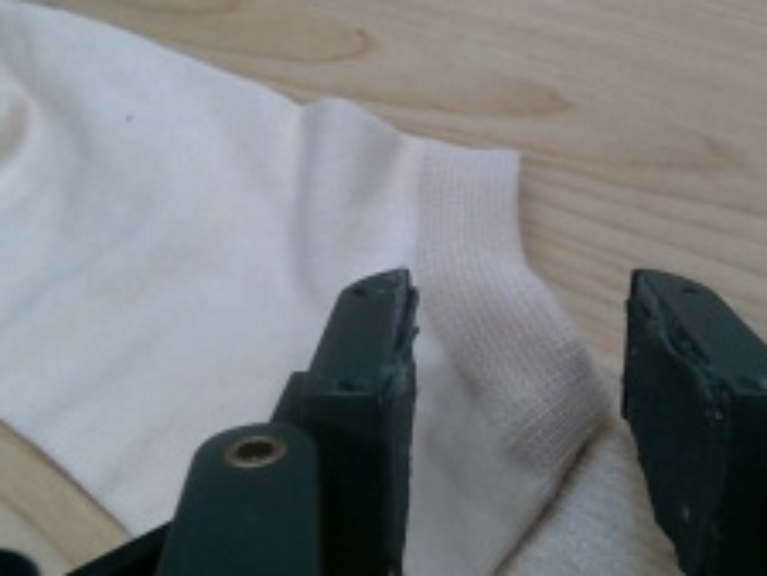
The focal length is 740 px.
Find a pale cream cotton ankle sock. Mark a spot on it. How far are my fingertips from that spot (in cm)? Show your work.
Where the fingertips would meet: at (520, 335), depth ≈ 11.2 cm
Pale cream cotton ankle sock: at (93, 219), depth ≈ 15.2 cm
Ahead = object depth − fingertip depth = 15.2 − 11.2 = 4.0 cm
Right of the fingertips ≈ -8.5 cm
Down from the fingertips ≈ -2.1 cm
Total distance = √(ahead² + right² + down²) = √(4.0² + (-8.5)² + (-2.1)²) = 9.6 cm
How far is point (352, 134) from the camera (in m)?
0.14
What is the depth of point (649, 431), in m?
0.09
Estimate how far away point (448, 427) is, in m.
0.11
